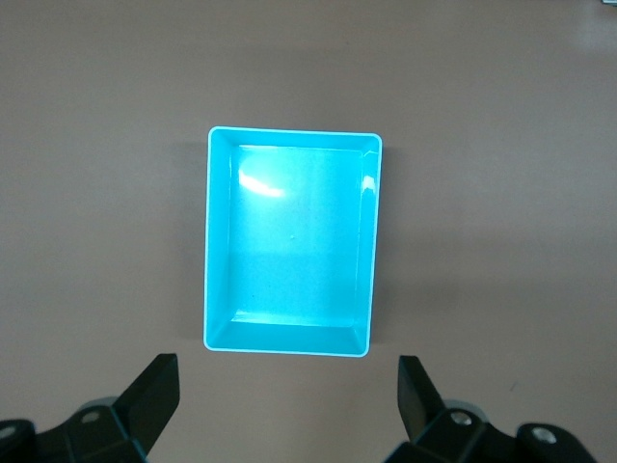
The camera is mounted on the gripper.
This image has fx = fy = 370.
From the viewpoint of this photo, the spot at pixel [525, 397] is 659 mm away.
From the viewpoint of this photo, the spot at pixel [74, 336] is 642 mm away.
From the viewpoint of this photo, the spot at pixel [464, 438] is 96 mm away.
